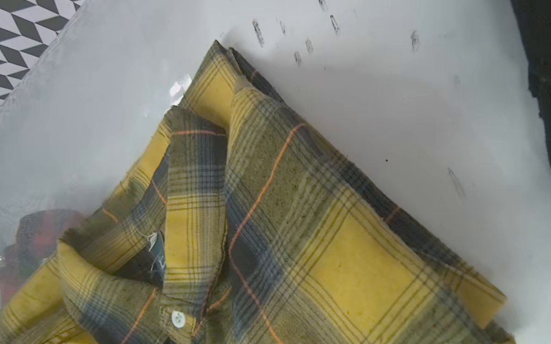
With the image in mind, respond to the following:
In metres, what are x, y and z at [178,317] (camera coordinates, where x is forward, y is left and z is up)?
(0.194, 0.062, -0.088)

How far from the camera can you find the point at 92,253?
0.23 m

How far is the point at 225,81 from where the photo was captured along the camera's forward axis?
20.9 centimetres

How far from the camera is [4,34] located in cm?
37.7

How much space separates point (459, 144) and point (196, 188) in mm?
149

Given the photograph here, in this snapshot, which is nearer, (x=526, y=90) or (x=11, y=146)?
(x=526, y=90)

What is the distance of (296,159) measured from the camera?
5.82 inches

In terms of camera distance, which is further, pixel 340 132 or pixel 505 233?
pixel 340 132

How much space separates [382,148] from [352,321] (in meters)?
0.09

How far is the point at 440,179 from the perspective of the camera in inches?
6.20

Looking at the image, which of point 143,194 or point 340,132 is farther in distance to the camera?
point 143,194

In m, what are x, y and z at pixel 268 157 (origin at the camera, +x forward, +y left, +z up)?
(0.161, 0.003, 0.006)

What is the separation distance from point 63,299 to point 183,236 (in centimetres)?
12.8

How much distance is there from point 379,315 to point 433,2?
14.8cm

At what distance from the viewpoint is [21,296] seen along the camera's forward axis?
234 millimetres

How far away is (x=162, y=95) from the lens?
28.3cm

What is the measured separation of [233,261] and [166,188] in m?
0.08

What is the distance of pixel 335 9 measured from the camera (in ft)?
0.64

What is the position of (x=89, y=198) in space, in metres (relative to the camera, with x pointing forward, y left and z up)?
(0.335, 0.197, -0.028)

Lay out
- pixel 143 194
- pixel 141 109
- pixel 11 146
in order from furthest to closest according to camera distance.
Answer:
pixel 11 146, pixel 141 109, pixel 143 194

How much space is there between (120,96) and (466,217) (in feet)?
1.02

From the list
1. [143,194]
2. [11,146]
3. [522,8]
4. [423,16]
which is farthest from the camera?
[11,146]

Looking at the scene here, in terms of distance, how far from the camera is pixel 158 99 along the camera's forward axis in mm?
286
